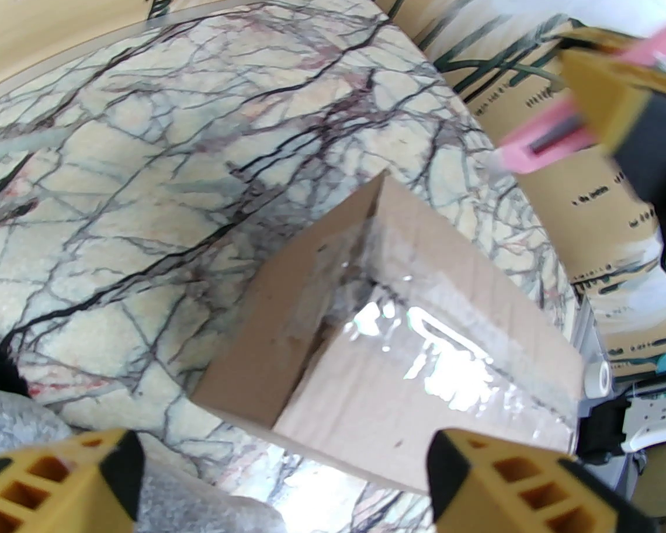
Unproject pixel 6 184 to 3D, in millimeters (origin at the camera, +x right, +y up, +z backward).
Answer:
(-256, 65, -219)

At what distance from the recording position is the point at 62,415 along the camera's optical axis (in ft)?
0.684

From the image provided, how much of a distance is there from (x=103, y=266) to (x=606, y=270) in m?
0.785

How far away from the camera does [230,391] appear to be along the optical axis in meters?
0.191

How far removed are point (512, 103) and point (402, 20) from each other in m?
0.245

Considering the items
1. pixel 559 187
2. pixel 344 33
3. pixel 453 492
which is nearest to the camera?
pixel 453 492

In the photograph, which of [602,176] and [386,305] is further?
[602,176]

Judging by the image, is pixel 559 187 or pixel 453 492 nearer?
pixel 453 492

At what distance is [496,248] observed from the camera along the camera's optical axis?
0.501 metres

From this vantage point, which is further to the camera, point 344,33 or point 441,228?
point 344,33

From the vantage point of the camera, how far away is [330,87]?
421mm

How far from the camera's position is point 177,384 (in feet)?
0.854

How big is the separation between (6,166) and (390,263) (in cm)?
30.3

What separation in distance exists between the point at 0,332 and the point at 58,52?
0.897 feet

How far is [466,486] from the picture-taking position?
2.85 inches

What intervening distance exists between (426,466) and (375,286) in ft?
0.246

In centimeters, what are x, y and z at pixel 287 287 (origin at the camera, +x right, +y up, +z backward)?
(-2.5, -1.2, -21.3)

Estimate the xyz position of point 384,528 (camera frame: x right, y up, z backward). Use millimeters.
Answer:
(59, -255, -313)

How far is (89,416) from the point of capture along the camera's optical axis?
219 mm

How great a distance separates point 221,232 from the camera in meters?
0.309

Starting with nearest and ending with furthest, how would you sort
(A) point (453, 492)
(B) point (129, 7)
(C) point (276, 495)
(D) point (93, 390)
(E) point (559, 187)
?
(A) point (453, 492) < (D) point (93, 390) < (C) point (276, 495) < (B) point (129, 7) < (E) point (559, 187)

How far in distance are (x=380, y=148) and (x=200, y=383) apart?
1.036ft

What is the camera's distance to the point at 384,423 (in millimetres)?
146
